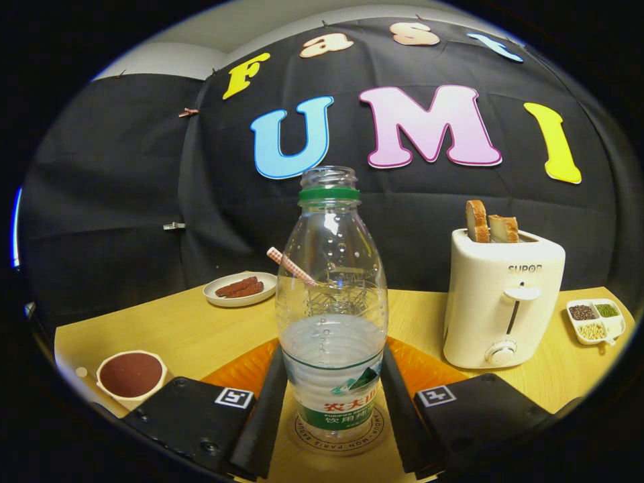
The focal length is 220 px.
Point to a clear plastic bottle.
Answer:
(331, 301)

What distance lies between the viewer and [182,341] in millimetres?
278

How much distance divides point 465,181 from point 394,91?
351 millimetres

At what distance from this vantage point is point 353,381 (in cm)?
9.0

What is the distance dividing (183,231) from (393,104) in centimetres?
104.9

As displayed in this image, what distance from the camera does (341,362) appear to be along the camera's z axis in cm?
9.0

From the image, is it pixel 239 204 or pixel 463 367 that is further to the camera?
pixel 239 204

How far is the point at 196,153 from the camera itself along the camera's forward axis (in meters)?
0.902

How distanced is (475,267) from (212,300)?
0.488 metres

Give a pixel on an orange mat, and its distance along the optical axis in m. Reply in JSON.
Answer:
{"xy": [426, 370], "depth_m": 0.086}

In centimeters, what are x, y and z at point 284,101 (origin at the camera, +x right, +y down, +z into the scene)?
(-14.6, -58.4, 63.7)

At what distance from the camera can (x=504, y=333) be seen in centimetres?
12.6

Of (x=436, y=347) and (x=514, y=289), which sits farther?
(x=436, y=347)

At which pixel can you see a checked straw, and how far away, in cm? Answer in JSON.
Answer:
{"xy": [290, 267], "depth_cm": 10.2}

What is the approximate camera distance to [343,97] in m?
0.529

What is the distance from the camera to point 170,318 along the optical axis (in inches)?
14.80

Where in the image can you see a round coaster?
(339,446)

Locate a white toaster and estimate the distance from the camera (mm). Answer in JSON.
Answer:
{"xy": [500, 301], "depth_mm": 130}

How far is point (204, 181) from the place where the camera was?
2.964ft

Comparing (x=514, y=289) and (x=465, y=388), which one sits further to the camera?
(x=514, y=289)

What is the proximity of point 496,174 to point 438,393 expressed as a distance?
0.539 meters

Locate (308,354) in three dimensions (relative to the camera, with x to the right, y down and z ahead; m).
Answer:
(-0.007, 0.062, 0.093)
